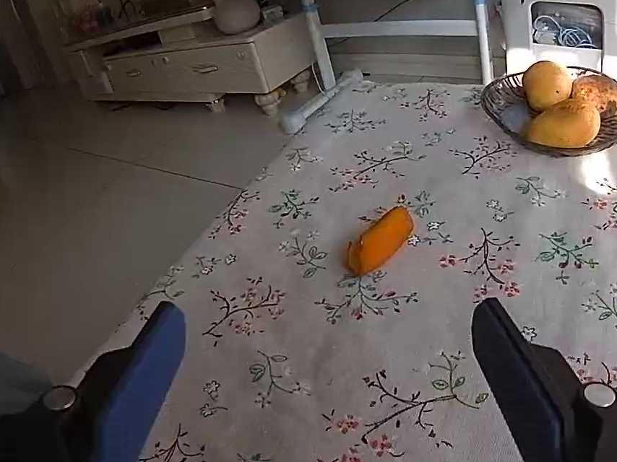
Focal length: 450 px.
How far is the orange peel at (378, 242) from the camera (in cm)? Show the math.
True size ≈ 5.3 cm
Edges: (348, 271), (409, 213)
Size in the image = √((409 − 348)² + (271 − 213)²) = 84 px
Depth = focal length × true size ÷ size in the image = 450 × 5.3 ÷ 84 = 28.4 cm
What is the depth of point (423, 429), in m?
0.175
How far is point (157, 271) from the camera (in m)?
1.027
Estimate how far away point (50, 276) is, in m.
1.121
